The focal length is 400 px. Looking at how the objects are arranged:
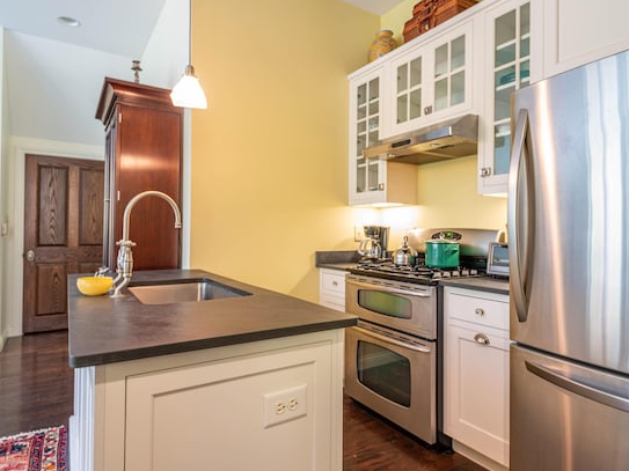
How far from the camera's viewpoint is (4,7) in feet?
10.6

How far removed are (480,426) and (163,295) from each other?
5.68 feet

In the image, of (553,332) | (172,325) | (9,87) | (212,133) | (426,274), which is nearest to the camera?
(172,325)

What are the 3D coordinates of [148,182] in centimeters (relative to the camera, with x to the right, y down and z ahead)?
(-109, -35, 264)

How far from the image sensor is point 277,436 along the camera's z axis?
1082mm

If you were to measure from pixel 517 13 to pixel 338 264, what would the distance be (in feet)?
6.50

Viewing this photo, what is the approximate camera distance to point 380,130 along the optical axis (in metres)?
3.04

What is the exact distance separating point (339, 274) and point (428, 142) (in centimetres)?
112

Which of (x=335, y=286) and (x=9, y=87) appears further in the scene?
(x=9, y=87)

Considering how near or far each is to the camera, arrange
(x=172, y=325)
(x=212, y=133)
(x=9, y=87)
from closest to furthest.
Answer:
(x=172, y=325) → (x=212, y=133) → (x=9, y=87)

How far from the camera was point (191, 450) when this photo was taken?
96 cm

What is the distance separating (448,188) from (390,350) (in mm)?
1261

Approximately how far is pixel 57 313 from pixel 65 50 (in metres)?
2.90

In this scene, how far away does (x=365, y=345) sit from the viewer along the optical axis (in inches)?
101

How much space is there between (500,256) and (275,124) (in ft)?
6.01

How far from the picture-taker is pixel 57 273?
4733mm

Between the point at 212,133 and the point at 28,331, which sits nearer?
the point at 212,133

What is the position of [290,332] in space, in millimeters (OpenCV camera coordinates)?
(-65, 262, 1073)

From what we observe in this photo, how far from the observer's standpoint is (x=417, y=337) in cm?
218

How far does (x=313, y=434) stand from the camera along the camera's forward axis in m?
1.14

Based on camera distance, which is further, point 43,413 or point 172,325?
point 43,413

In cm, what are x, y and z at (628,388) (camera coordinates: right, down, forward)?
(93, 45, 115)

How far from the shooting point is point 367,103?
10.5ft
